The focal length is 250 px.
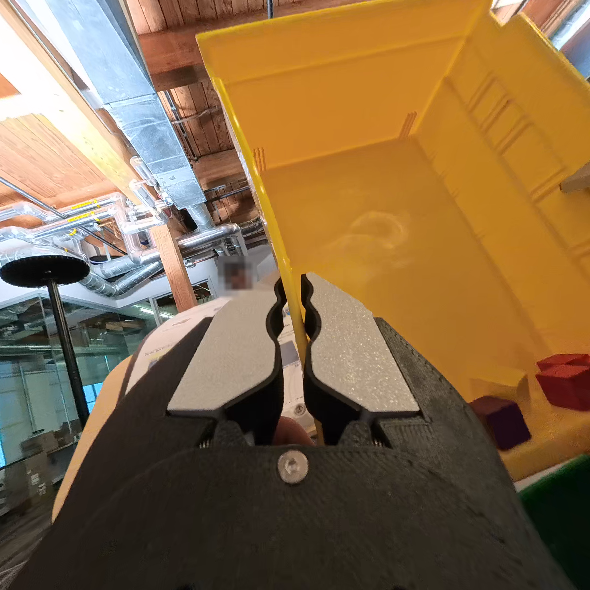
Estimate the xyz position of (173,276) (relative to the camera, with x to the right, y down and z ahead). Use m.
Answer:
(-1.336, -0.207, 2.714)

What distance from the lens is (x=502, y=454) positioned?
5.42 inches

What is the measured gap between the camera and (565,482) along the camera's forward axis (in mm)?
161

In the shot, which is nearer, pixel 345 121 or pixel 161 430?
pixel 161 430

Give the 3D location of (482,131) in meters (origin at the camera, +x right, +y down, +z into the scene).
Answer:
(0.149, -0.130, 0.197)

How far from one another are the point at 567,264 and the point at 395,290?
0.11 meters

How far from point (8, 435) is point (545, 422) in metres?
7.40

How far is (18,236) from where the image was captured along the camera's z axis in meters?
2.37

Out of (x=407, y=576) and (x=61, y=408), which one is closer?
(x=407, y=576)

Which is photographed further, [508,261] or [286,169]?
[286,169]

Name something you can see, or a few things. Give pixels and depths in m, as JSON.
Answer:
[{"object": "purple cube", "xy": [501, 421], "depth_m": 0.145}, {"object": "yellow box", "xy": [367, 134], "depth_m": 0.242}, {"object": "green box", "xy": [562, 498], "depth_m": 0.160}]

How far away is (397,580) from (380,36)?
0.27 meters

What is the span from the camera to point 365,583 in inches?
1.44

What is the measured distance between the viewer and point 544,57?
0.15m

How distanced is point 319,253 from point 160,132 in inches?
82.81

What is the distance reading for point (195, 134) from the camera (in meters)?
2.79

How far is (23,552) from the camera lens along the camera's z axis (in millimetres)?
2470

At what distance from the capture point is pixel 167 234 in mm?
2779
